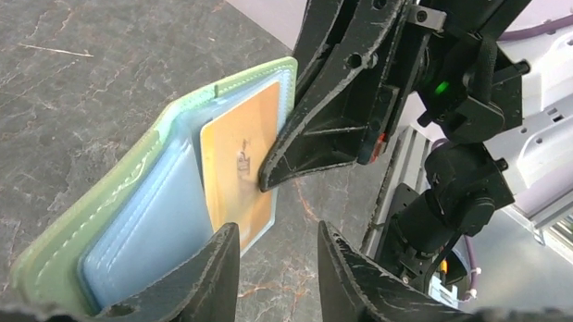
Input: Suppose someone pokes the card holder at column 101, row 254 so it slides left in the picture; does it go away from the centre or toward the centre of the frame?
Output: away from the centre
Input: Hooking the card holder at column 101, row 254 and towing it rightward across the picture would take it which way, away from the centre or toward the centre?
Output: toward the centre
